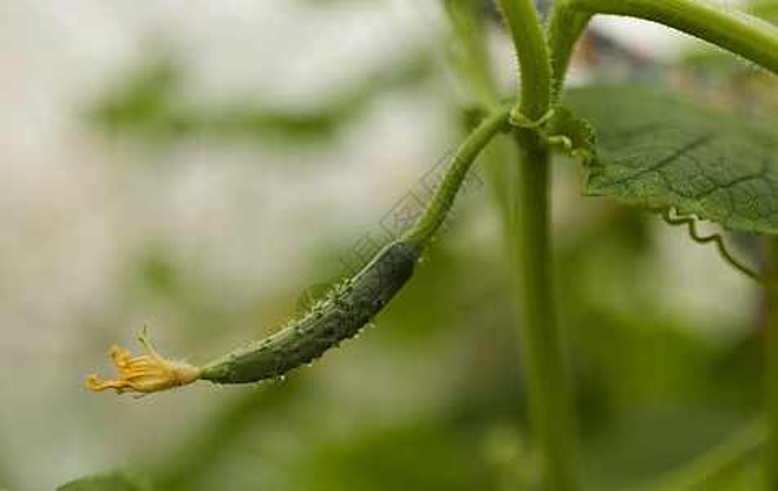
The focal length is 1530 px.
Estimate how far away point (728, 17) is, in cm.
35.0
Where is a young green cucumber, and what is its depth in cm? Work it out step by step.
Location: (321, 321)
Edge pixels: (214, 382), (417, 257)
Apparent size = √((417 - 214)² + (382 - 257)²) = 238 px
Actual size ≈ 5.3 cm
Depth = focal length × actual size / apparent size = 1530 × 5.3 / 238 = 34.1 cm
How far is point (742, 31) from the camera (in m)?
0.351
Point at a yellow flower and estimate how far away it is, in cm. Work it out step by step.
Location: (144, 373)
Edge pixels: (87, 378), (198, 370)
Apparent size = √((198 - 87)² + (378 - 370)²) = 111 px
Actual size ≈ 2.5 cm
Depth = focal length × actual size / apparent size = 1530 × 2.5 / 111 = 34.5 cm
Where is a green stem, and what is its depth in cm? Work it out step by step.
Location: (455, 179)
Edge pixels: (412, 244), (504, 105)
Apparent size = √((504 - 412)² + (244 - 105)²) = 167 px
Actual size ≈ 3.9 cm
Depth = focal length × actual size / apparent size = 1530 × 3.9 / 167 = 35.7 cm
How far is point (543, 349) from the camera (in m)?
0.428
